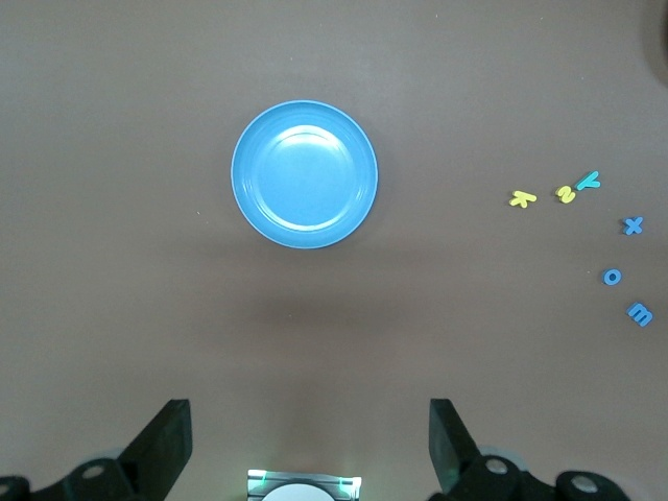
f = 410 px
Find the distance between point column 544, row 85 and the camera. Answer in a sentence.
The depth of point column 544, row 85 is 539 millimetres.

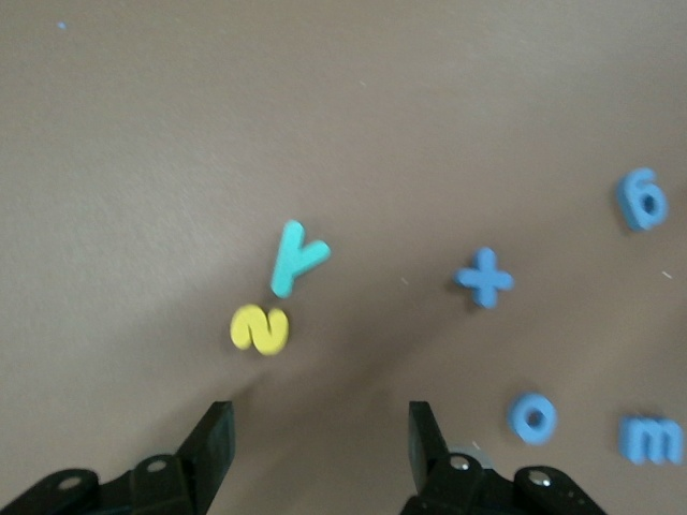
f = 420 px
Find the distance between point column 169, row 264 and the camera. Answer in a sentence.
The depth of point column 169, row 264 is 185 millimetres.

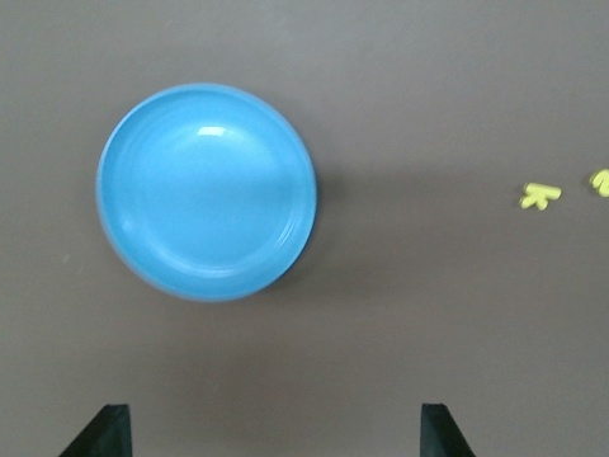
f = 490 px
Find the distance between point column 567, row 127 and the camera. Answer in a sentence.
The depth of point column 567, row 127 is 447 millimetres.

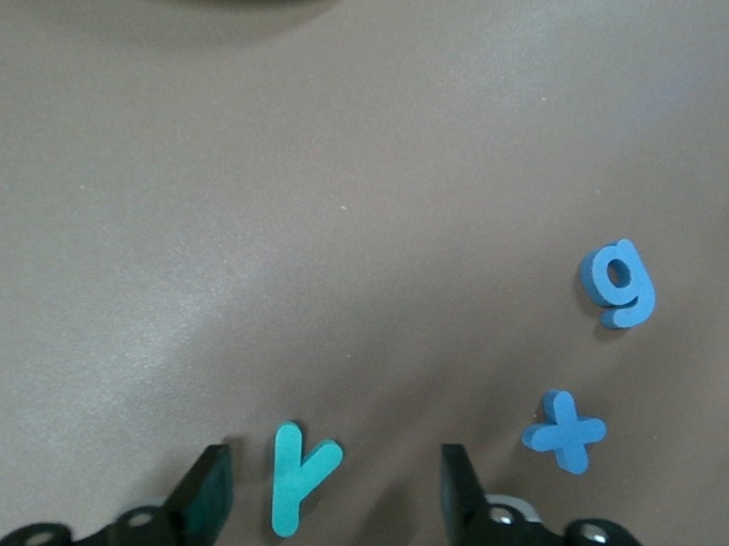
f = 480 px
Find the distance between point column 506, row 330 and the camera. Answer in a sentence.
The depth of point column 506, row 330 is 182 millimetres.

